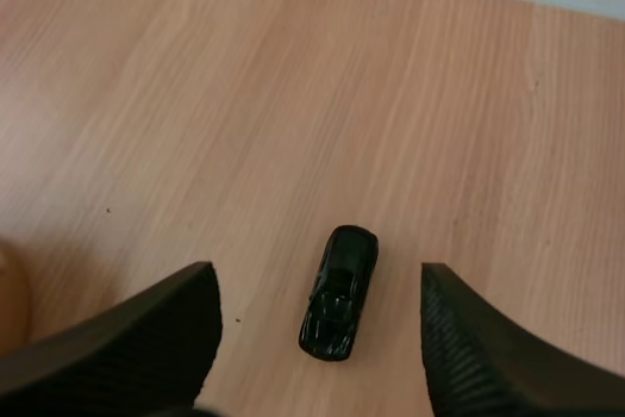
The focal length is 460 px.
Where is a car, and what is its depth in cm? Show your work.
Pixel: (339, 291)
Edge pixels: (320, 359), (357, 227)
Size in pixels = √((357 - 320)² + (359 - 227)²) = 137 px
True size ≈ 6.7 cm
Depth = focal length · true size / size in pixels = 460 · 6.7 / 137 = 22.5 cm
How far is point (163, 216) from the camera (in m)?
0.27
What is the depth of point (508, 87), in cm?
30.7
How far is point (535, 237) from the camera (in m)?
0.26
